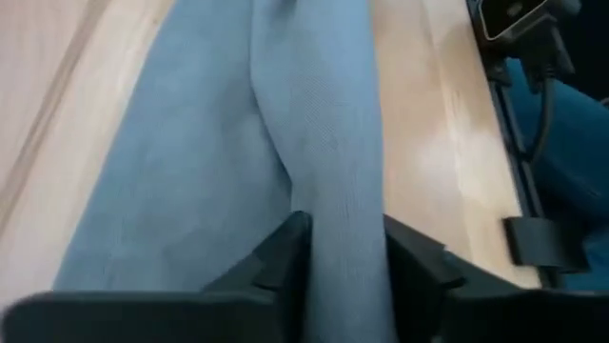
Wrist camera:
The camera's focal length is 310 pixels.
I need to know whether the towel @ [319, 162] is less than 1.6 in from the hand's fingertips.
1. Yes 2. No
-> 1
